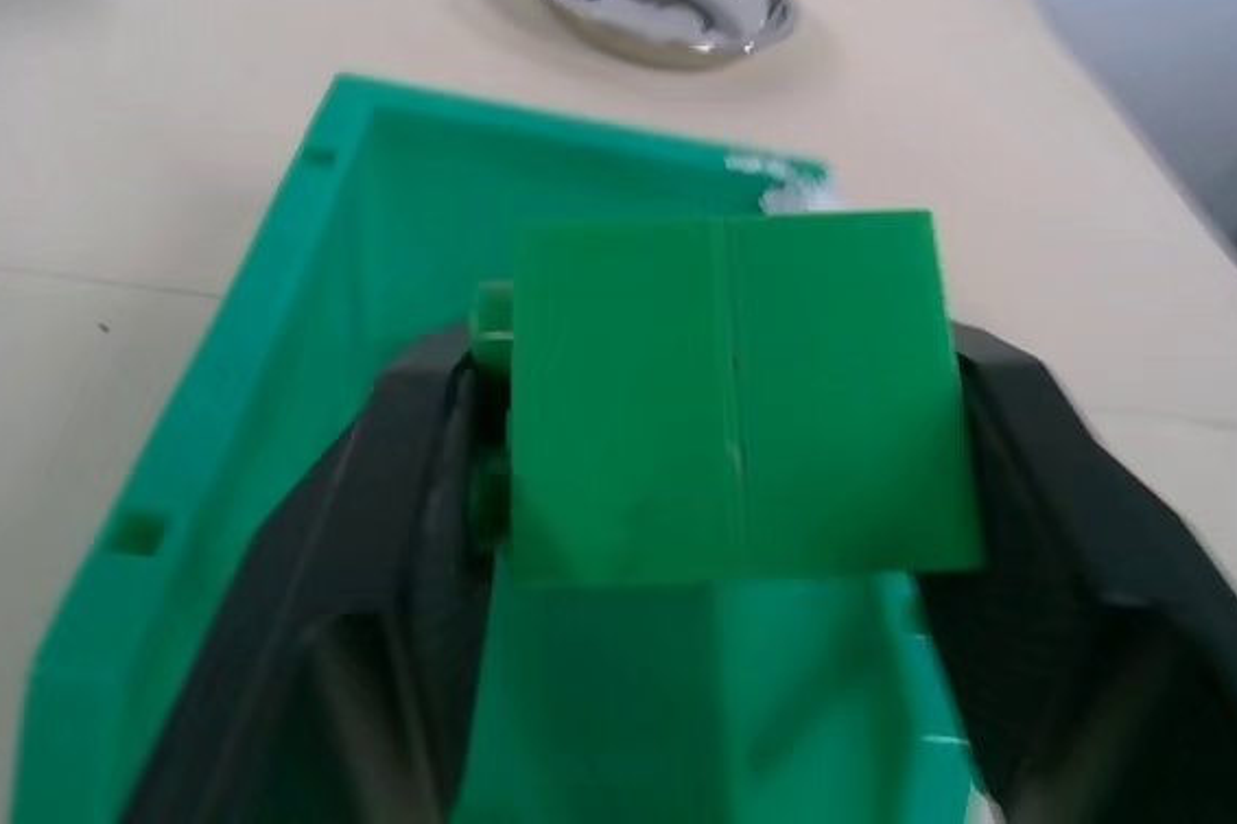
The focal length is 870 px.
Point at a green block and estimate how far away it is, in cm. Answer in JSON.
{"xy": [728, 396], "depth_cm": 7.7}
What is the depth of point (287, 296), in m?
0.162
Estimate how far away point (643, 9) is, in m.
0.483
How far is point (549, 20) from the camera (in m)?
0.473
